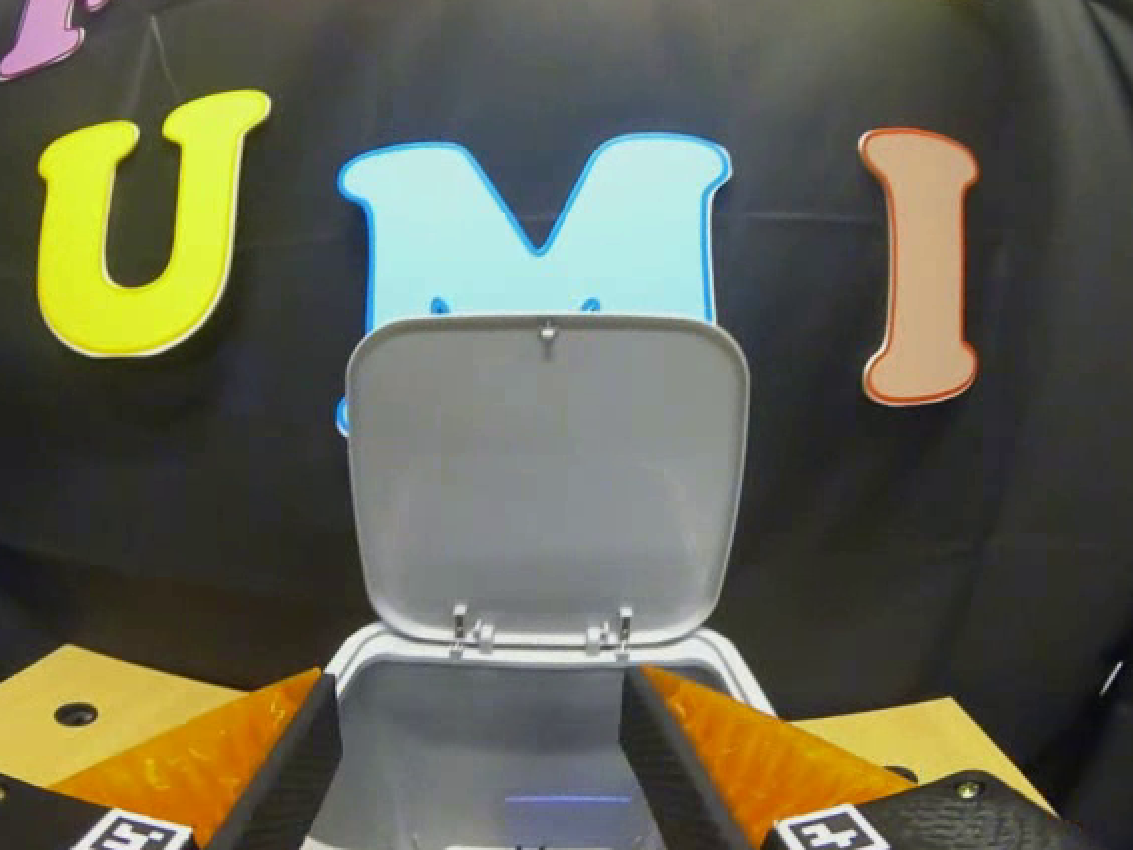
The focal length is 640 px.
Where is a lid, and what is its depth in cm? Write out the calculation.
Position in the image: (547, 425)
Opposite edges: (352, 479), (739, 479)
Span in pixels = 739 - 352 = 387 px
Real span ≈ 19.2 cm
Distance = focal length * real span / span in pixels = 640 * 19.2 / 387 = 31.8 cm
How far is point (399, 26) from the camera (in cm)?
50.4
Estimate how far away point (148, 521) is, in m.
0.610
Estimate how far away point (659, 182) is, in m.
0.478
